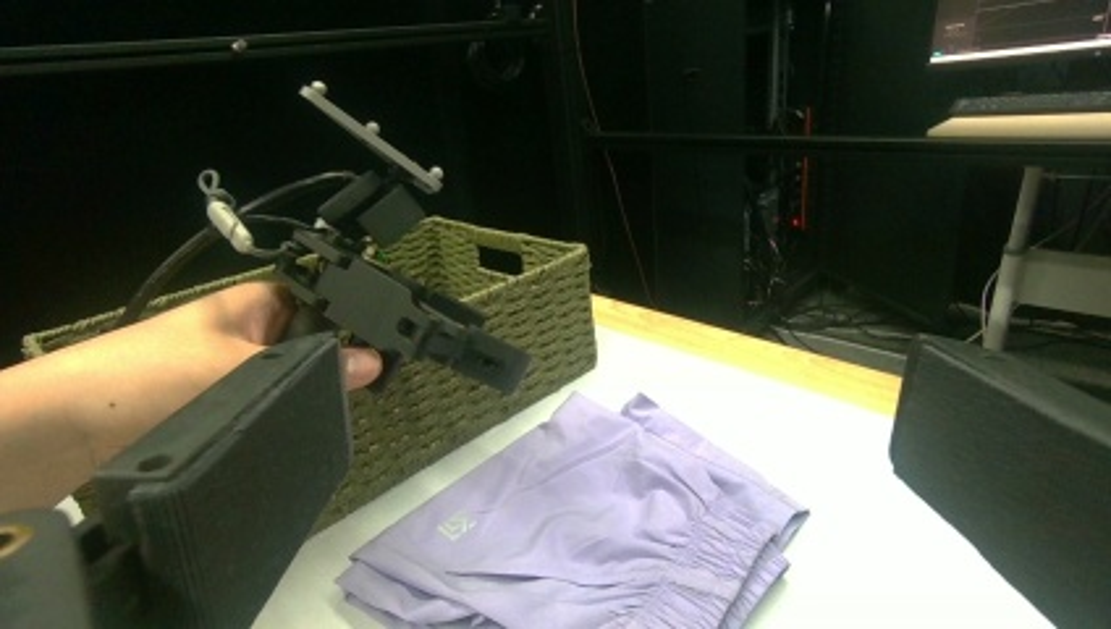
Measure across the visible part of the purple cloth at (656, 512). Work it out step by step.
Actual size ≈ 25.0 cm
Edges: (412, 512), (805, 512)
Size in pixels = 805 − 412 = 393 px
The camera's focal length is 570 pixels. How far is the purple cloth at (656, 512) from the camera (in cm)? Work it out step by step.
Depth = focal length × actual size ÷ size in pixels = 570 × 25.0 ÷ 393 = 36.3 cm
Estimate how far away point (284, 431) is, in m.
0.07
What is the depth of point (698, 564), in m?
0.30
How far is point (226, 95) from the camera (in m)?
0.95
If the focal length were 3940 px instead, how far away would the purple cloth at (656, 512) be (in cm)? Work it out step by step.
Depth = focal length × actual size ÷ size in pixels = 3940 × 25.0 ÷ 393 = 250.6 cm
